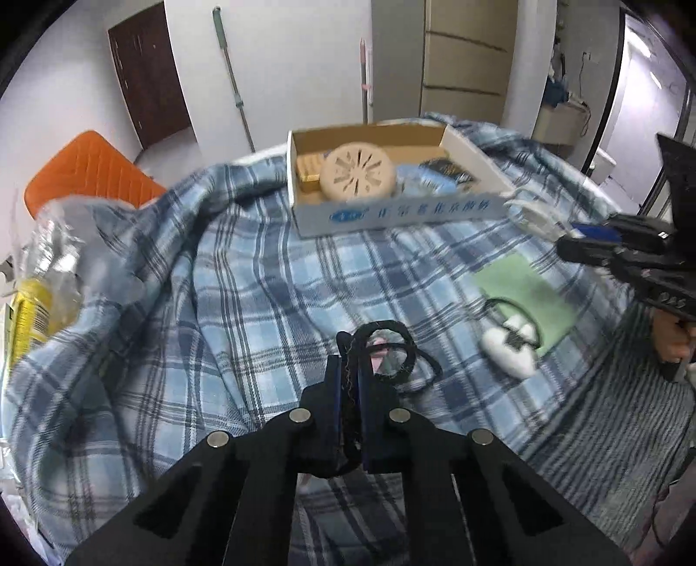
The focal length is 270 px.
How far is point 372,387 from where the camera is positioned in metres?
0.10

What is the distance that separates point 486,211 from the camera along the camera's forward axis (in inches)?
10.16

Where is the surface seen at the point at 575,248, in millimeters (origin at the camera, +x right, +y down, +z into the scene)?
(153, -30, 130)

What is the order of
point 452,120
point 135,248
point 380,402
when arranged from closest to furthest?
point 380,402, point 135,248, point 452,120

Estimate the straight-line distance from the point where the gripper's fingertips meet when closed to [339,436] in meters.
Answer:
0.06

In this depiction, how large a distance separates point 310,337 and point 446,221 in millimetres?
185

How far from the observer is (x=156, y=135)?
2.53m

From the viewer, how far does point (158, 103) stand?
2.18 m

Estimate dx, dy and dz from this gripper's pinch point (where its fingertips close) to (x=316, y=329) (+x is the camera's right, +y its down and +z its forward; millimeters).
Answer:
(-23, -8, 62)

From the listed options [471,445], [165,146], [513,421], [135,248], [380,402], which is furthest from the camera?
[165,146]

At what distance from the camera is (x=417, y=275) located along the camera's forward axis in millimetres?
222

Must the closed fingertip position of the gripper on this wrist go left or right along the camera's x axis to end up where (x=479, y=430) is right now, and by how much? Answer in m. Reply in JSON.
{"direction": "right", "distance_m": 0.041}

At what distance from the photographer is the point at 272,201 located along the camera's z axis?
0.963 feet

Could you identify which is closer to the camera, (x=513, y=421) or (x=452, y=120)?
(x=513, y=421)

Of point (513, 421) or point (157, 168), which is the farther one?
point (157, 168)

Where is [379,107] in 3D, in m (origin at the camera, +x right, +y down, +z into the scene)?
(0.166, -1.007, 1.187)

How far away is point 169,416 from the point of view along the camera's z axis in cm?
15.0

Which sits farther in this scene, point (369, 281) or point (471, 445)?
point (369, 281)

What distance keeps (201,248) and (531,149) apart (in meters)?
0.49

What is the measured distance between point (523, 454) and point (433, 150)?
15.98 inches

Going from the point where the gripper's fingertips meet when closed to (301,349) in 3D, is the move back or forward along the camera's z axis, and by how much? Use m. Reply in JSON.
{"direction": "forward", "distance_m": 0.058}

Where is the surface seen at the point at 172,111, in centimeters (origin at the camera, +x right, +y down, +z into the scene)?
(-236.3, -244.7, 237.7)

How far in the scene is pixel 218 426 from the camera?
0.14 meters

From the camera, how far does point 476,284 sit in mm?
216

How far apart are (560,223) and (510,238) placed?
114mm

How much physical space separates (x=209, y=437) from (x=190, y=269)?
187mm
